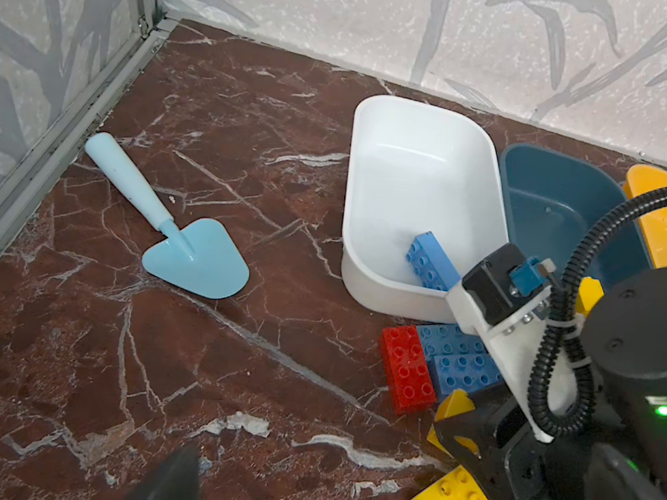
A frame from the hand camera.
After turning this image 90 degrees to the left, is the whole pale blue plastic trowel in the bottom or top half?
bottom
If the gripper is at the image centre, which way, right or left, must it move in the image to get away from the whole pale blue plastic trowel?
right
